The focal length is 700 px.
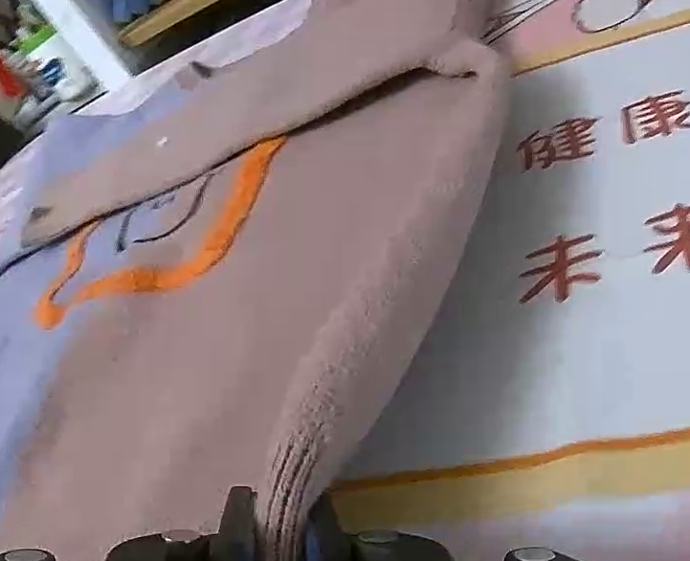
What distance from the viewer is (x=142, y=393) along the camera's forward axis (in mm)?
216

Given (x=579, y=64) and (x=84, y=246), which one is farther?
(x=84, y=246)

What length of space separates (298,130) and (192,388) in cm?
14.3

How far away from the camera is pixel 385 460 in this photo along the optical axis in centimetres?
17.5

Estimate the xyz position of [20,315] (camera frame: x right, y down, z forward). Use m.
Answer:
(-0.171, 0.017, 0.351)

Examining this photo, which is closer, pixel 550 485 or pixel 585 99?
pixel 550 485

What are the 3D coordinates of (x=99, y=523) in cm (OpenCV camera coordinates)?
(-6.7, 6.6, 17.9)

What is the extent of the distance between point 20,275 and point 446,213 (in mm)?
306

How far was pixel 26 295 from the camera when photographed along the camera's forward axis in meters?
0.367

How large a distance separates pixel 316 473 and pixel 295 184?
17.0cm

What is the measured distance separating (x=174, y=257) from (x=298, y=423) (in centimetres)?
18.5

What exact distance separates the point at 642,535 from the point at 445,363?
0.076 meters

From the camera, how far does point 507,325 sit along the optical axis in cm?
18.8

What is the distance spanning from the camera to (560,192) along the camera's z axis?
0.218 metres

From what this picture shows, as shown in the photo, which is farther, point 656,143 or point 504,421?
point 656,143

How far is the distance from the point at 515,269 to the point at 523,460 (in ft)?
0.213

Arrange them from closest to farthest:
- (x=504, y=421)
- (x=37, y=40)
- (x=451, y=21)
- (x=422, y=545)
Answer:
(x=422, y=545) → (x=504, y=421) → (x=451, y=21) → (x=37, y=40)

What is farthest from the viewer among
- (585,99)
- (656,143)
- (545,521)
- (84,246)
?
(84,246)

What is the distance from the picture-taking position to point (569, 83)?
263mm

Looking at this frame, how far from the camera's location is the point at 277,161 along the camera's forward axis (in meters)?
0.300

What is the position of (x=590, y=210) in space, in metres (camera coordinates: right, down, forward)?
(0.073, -0.022, 0.204)

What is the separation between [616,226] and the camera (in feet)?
0.635

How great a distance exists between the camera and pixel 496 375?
178 mm
